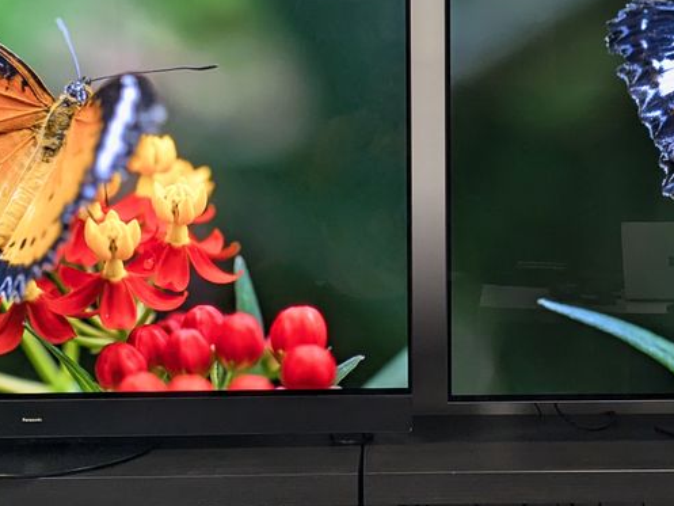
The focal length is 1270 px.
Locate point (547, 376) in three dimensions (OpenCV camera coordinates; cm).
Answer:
(37, 22, 222)

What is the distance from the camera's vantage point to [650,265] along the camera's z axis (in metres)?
2.19

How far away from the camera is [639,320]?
2204 mm

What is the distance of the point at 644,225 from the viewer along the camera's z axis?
2179 mm

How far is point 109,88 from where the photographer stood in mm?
2161

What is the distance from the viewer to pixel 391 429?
87.4 inches

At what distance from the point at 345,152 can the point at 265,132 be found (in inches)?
5.5

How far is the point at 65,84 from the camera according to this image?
2161 mm

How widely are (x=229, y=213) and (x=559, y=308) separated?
60cm

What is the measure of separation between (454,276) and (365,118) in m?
0.31

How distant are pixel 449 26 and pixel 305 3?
9.7 inches

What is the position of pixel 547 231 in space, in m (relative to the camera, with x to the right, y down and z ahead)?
(0.37, -0.04, 2.19)

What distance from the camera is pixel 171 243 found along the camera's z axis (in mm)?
2190

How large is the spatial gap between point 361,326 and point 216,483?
358 mm

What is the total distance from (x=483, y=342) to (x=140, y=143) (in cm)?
68

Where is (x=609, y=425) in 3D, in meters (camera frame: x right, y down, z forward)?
(0.51, 0.32, 2.35)

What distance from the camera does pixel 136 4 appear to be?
84.3 inches

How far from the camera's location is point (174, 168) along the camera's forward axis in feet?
7.14
